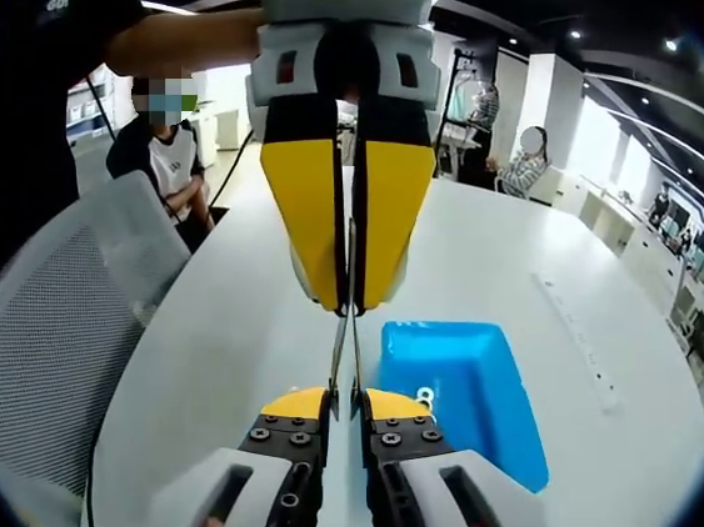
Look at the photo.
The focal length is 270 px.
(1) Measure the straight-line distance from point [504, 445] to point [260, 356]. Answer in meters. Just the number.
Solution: 0.244
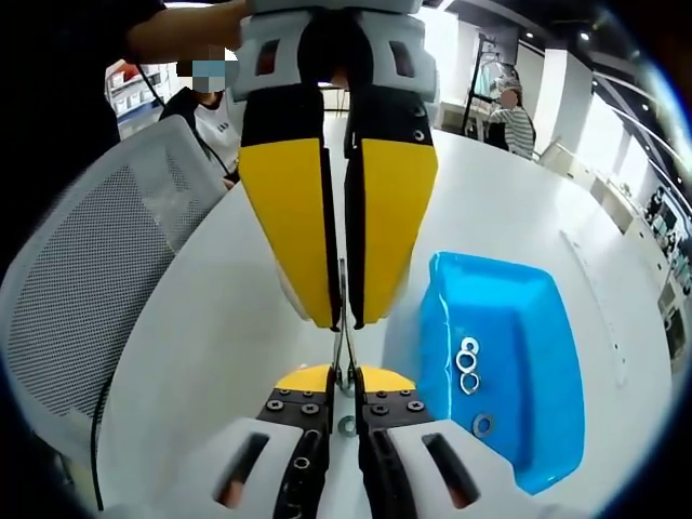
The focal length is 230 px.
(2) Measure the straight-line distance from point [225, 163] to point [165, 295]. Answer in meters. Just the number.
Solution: 0.728
